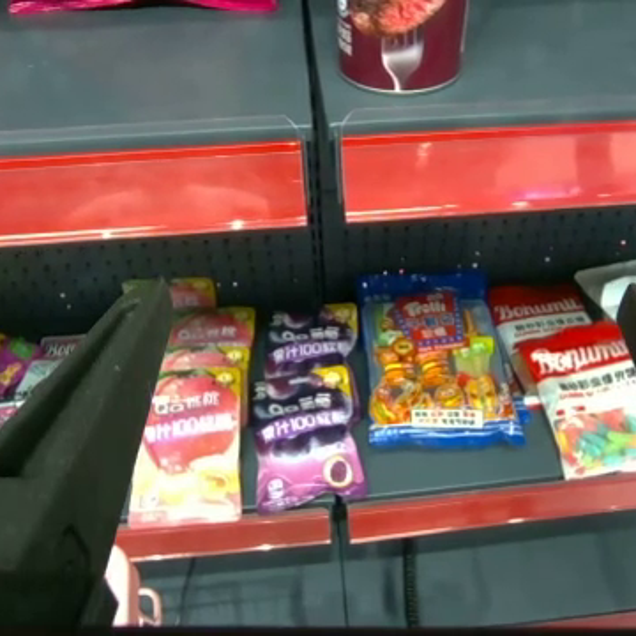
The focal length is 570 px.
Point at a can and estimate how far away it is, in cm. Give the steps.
Location: (401, 36)
Edge pixels: (340, 46), (463, 46)
Apparent size = 463 - 340 = 123 px
True size ≈ 6.1 cm
Depth = focal length × true size / apparent size = 570 × 6.1 / 123 = 28.3 cm
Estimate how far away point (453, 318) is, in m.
0.671
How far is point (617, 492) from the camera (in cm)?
59.0
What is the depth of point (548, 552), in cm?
93.3
